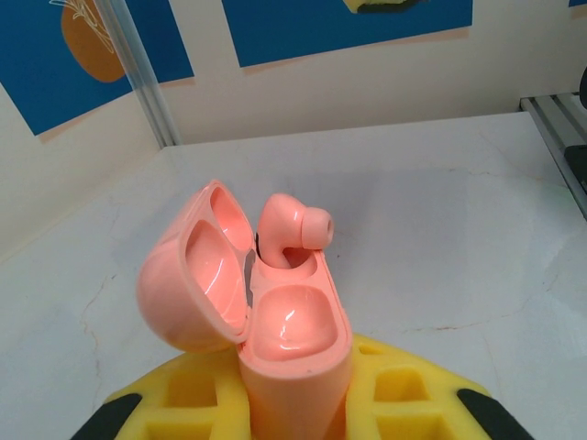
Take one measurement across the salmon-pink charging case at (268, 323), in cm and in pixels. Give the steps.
True size ≈ 4.6 cm
Edges: (172, 223), (343, 401)
Apparent size = √((343 − 172)² + (401 − 223)²) = 247 px
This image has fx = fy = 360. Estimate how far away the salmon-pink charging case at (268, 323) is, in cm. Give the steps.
Distance from the camera = focal length × true size / apparent size = 360 × 4.6 / 247 = 6.7 cm
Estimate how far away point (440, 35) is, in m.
0.577
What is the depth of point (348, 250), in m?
0.364
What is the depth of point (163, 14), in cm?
70.2
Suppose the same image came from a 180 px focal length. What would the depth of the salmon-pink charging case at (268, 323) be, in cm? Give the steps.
Distance from the camera = focal length × true size / apparent size = 180 × 4.6 / 247 = 3.4 cm
